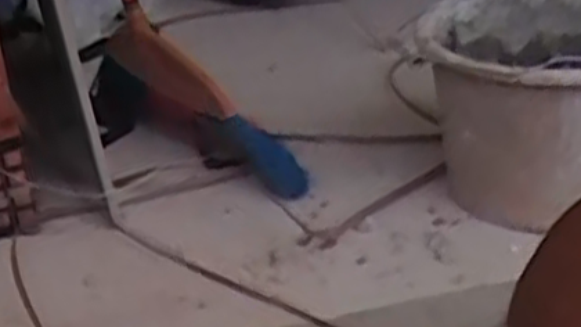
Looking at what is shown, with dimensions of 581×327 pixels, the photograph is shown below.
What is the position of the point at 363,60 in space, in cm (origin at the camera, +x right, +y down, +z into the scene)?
(13.7, -19.4, 177.0)

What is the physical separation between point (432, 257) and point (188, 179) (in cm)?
29.7

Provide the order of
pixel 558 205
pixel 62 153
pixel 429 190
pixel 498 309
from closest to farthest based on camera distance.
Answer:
pixel 498 309
pixel 558 205
pixel 429 190
pixel 62 153

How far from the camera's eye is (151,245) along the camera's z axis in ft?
3.345

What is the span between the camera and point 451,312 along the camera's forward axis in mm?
886

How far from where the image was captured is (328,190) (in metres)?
1.079

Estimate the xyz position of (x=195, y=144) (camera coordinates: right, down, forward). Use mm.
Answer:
(-118, -23, 1167)

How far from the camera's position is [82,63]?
146.7cm

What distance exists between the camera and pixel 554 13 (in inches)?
44.40

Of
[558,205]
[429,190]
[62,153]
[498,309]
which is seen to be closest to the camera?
[498,309]

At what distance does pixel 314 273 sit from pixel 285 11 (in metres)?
0.829

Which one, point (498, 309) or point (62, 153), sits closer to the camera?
point (498, 309)

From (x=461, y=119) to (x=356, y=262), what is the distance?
0.617 ft

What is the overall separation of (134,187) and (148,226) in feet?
0.172

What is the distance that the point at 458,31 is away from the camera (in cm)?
108.6

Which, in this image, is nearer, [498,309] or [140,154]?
[498,309]

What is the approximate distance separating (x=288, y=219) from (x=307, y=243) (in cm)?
6.5

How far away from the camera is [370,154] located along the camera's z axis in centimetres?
114.3

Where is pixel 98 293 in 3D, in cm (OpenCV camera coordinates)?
(-18.8, 12.6, 91.7)

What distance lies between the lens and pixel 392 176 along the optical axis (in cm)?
110.8

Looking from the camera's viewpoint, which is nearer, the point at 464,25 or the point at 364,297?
the point at 364,297

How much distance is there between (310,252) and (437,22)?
0.301 meters

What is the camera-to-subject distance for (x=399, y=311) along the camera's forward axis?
35.12 inches
